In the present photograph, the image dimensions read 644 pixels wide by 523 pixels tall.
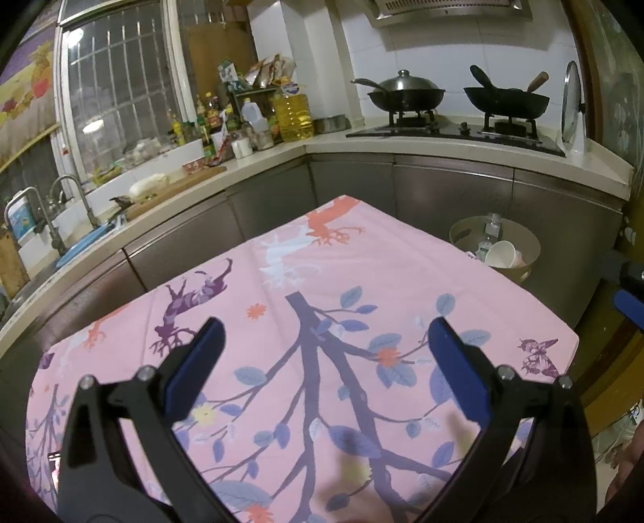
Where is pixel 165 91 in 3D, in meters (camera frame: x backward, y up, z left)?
(-0.968, 0.943, 0.922)

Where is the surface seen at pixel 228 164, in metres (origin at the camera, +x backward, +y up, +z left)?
(-0.924, 0.373, 0.401)

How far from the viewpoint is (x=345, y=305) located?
33.6 cm

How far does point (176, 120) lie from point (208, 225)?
809 mm

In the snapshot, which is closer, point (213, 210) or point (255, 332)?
point (255, 332)

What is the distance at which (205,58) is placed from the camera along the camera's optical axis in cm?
95.8

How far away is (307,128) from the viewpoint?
43.26 inches

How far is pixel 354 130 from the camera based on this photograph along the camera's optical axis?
1102 millimetres

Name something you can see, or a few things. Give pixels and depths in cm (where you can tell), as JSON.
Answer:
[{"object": "stove", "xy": [455, 131], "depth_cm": 65.3}, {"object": "sink", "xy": [83, 242]}, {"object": "bare pink tablecloth", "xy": [322, 281], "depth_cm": 38.7}, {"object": "counter", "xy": [442, 148], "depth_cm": 58.0}]

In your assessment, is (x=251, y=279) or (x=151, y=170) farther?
(x=151, y=170)

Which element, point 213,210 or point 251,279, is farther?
point 213,210

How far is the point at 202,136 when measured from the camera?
41.25 inches

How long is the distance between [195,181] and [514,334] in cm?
89.4

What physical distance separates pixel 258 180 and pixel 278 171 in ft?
0.304

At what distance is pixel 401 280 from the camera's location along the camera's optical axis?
356 mm

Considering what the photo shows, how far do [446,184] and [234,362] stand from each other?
67.9 cm

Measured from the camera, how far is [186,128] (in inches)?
39.64

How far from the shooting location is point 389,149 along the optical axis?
2.286 feet
